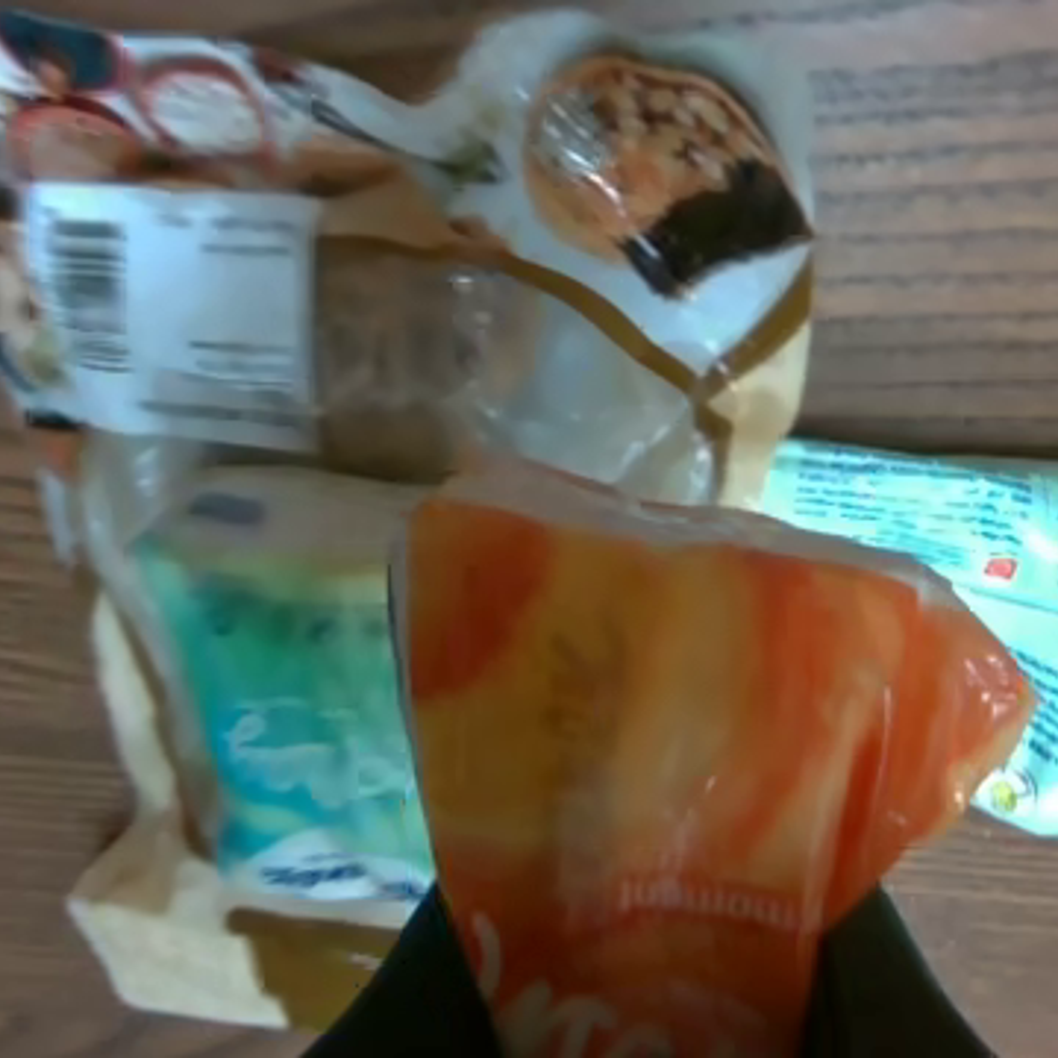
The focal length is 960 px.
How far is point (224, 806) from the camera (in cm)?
15.1
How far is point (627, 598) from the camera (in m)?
0.066
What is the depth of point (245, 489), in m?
0.144
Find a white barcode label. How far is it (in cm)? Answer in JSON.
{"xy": [171, 268], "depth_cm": 14.5}
